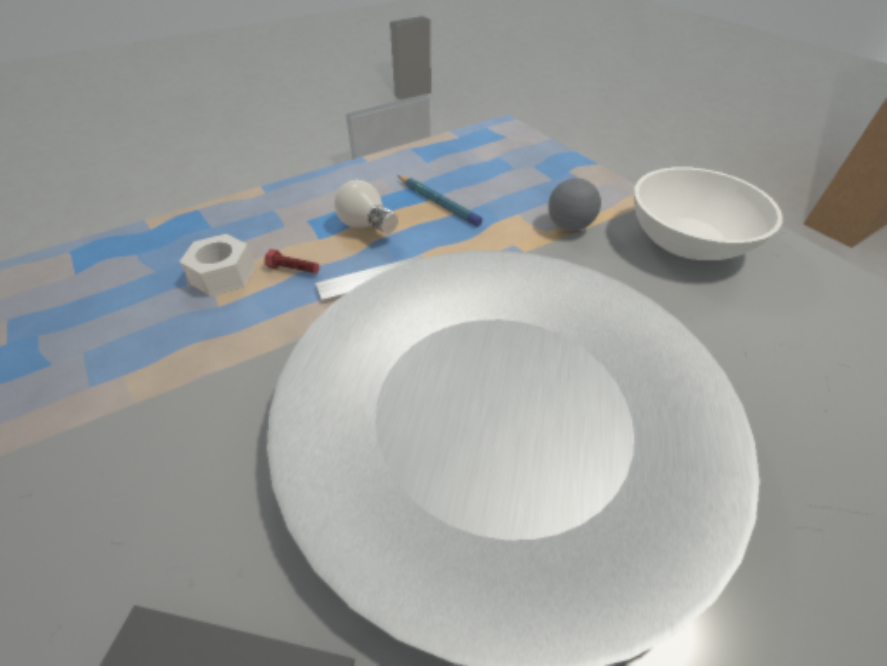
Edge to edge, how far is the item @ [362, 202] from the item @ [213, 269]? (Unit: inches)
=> Approx. 3 inches
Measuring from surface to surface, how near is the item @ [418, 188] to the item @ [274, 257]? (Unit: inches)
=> Approx. 5 inches
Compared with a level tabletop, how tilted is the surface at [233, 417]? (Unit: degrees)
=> Approx. 0 degrees
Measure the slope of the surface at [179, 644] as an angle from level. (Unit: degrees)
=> Approx. 0 degrees
